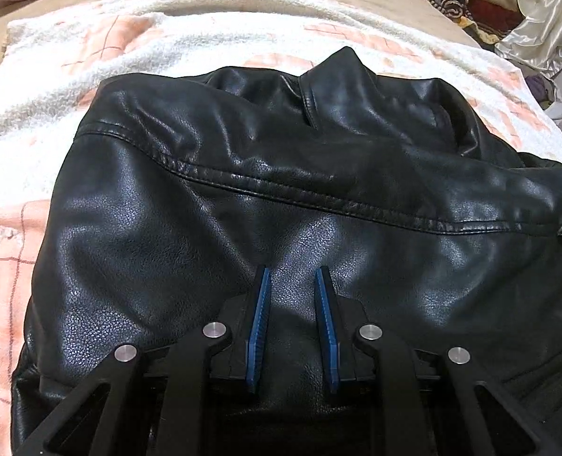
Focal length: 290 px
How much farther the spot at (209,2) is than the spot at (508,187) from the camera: 12.4 cm.
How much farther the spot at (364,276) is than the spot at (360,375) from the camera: 5.4 cm.
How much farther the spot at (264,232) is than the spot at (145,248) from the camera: 2.1 cm.
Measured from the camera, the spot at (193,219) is 11.0 cm away.
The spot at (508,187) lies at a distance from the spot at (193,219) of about 19.5 cm.
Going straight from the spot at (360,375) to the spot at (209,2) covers 39.9 cm.
